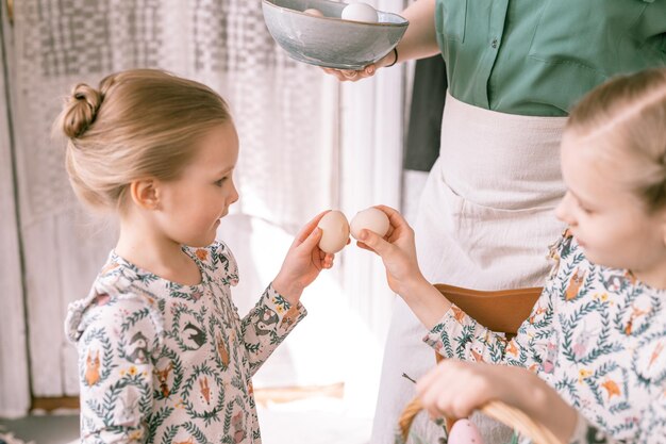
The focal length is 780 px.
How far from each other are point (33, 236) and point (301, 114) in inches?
35.8

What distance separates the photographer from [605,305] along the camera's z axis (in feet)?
3.61

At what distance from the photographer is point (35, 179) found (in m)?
2.38

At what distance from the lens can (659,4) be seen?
4.36 feet

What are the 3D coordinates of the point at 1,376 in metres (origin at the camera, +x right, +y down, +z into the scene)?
(-1.05, 0.49, 2.47)

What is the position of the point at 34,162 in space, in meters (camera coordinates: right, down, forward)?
(-0.90, -0.18, 2.37)

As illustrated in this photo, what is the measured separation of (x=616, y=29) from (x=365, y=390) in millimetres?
1578

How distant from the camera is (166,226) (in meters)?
1.15

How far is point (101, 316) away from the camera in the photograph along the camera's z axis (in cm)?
105

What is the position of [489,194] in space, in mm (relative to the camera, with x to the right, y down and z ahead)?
(301, -53, 1501)

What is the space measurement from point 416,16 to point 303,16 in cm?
43

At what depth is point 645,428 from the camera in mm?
992

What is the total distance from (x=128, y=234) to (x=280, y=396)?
5.38 feet

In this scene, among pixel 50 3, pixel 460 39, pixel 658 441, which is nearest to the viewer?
pixel 658 441

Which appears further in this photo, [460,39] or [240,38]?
[240,38]

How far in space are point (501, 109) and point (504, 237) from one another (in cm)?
24

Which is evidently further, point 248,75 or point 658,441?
point 248,75

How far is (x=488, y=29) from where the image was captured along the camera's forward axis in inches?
56.9

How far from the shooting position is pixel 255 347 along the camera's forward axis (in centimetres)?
134

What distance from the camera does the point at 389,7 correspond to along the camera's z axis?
7.29ft

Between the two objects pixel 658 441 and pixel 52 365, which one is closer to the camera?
pixel 658 441

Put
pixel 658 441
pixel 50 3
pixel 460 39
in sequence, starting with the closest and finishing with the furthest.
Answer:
pixel 658 441, pixel 460 39, pixel 50 3

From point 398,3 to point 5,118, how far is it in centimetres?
117
